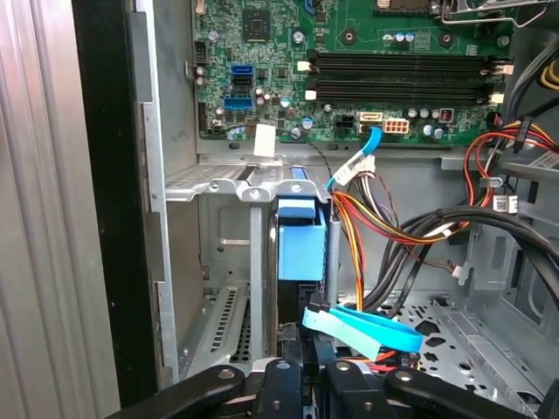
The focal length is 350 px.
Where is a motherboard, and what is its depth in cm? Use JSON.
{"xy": [323, 70], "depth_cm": 26.6}
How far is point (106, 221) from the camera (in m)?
0.140
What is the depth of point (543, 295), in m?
0.283
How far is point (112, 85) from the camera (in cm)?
12.7
